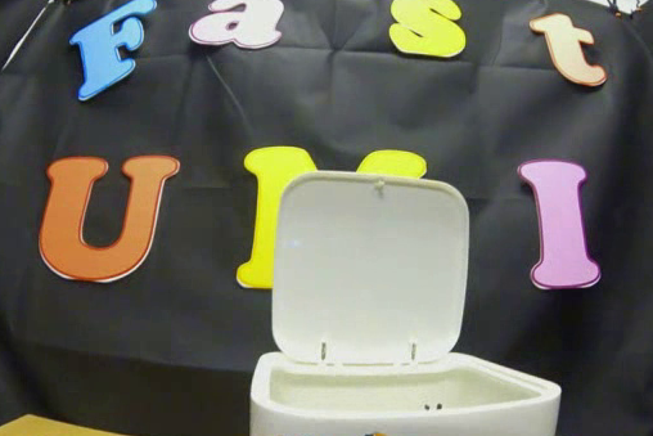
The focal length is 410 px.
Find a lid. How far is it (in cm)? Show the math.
Location: (372, 228)
Endpoints: (274, 263), (466, 276)
Size in pixels = sqrt((466 - 274)**2 + (276 - 263)**2) = 192 px
True size ~ 17.8 cm
Depth = focal length * true size / size in pixels = 410 * 17.8 / 192 = 38.0 cm
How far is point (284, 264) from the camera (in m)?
0.355
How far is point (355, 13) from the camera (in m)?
0.755
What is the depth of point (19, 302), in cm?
61.5
